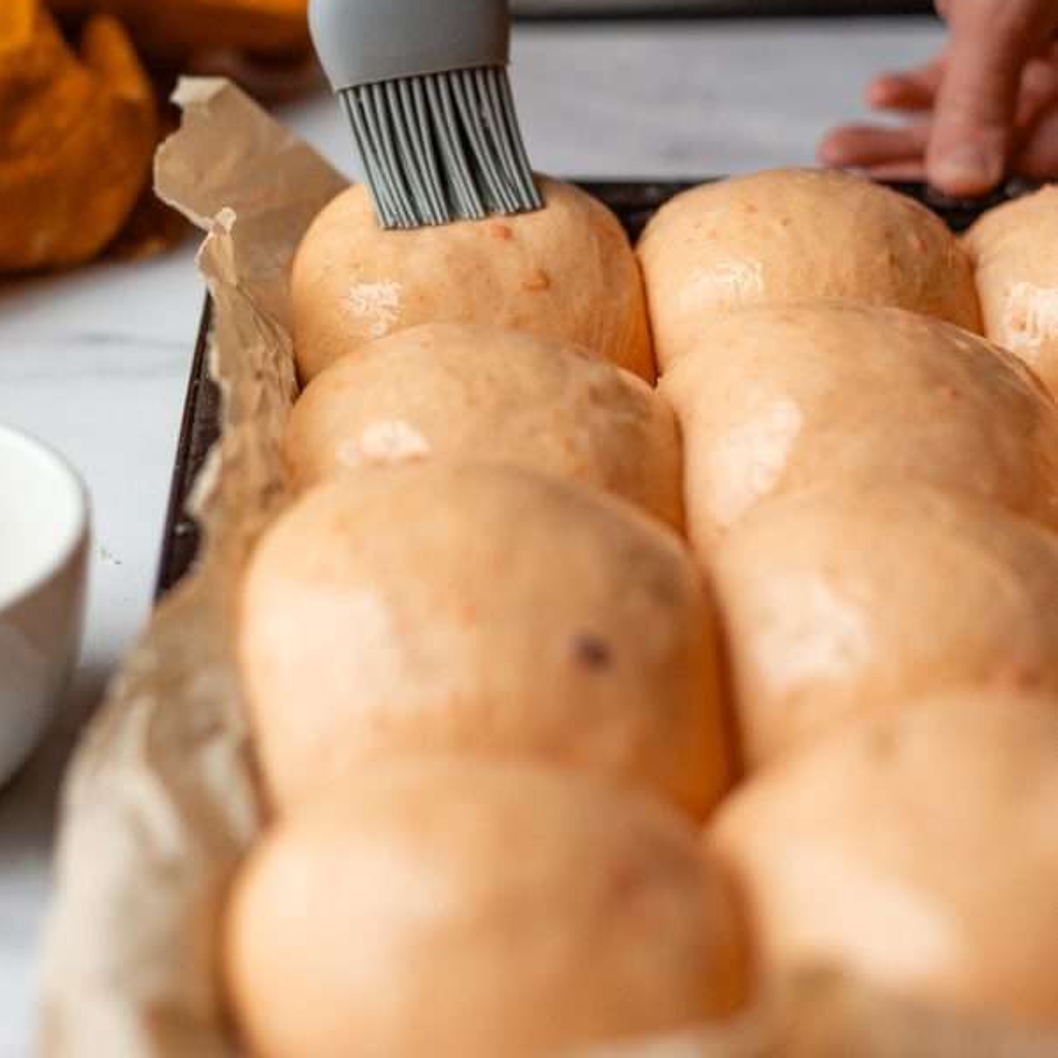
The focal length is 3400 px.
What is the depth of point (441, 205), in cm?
63.2
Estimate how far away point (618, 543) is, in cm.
49.8
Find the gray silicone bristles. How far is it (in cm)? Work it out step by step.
Position in the image: (441, 147)
Opposite edges: (348, 115), (533, 177)
Apparent size = √((533 - 348)² + (177 - 115)²) = 195 px
Actual size ≈ 3.7 cm
Depth = focal length · actual size / apparent size = 3400 · 3.7 / 195 = 64.5 cm
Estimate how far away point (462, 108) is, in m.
0.644
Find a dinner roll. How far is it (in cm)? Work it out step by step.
Position in the image: (480, 632)
Opposite edges: (242, 603), (715, 662)
Apparent size = √((715 - 242)² + (662 - 603)²) = 477 px
Actual size ≈ 6.8 cm
Depth = focal length · actual size / apparent size = 3400 · 6.8 / 477 = 48.5 cm
